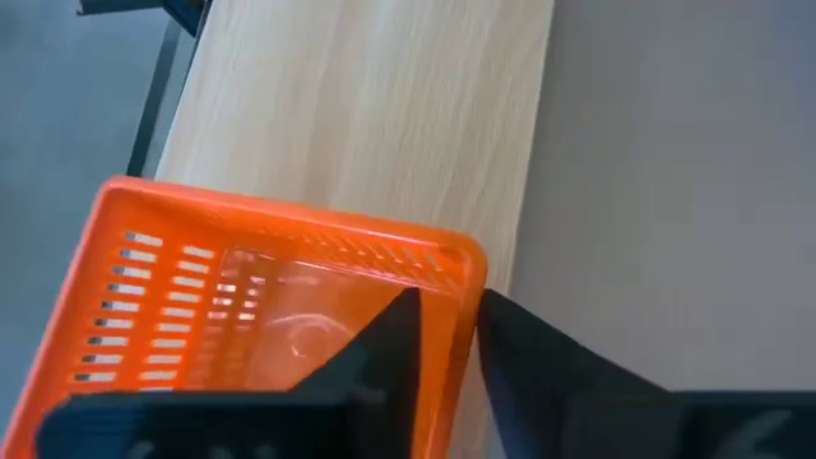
**How far apart sideways are the gripper tips and the light wooden shelf board at pixel (371, 116), and in what direction? Use cm.**
3.0 cm to the left

**Is the gripper lined up with the orange perforated plastic basket at pixel (274, 300) to within 3 cm? True or false?**
false

**Along the approach axis only, how far from the fingertips to the orange perforated plastic basket at pixel (274, 300)? Use cm.**
roughly 6.9 cm

**Should the arm shift up or down, in the image from its camera, to be aimed at the light wooden shelf board at pixel (371, 116)?**
up

